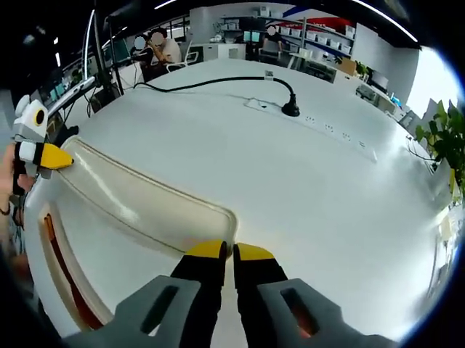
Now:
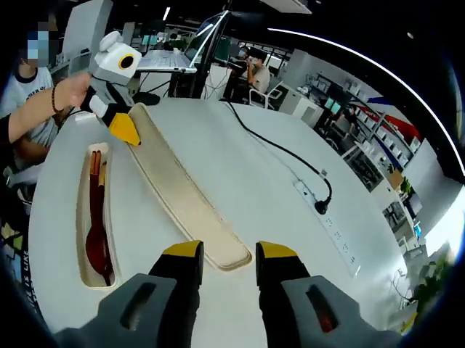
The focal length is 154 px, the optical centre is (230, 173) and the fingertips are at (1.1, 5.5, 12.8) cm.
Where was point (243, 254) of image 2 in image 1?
[224, 220]
